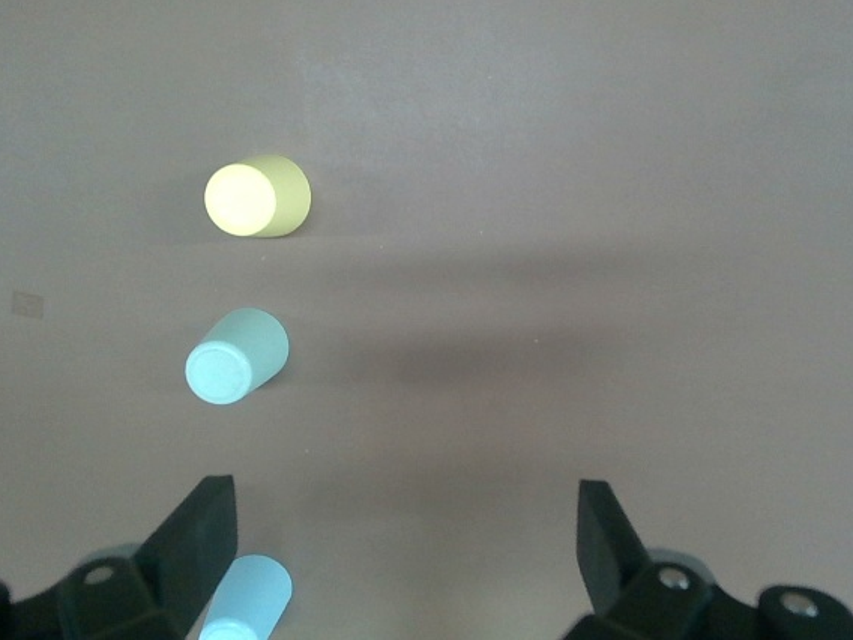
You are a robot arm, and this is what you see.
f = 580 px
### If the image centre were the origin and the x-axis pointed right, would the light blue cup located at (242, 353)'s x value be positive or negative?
negative

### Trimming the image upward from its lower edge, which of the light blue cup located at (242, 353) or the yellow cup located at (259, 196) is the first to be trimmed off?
the light blue cup

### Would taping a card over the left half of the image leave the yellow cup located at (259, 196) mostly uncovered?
no

